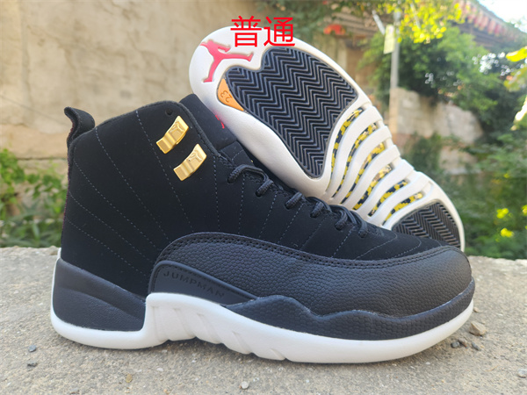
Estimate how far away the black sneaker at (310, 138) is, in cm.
38.3
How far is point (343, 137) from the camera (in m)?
0.327
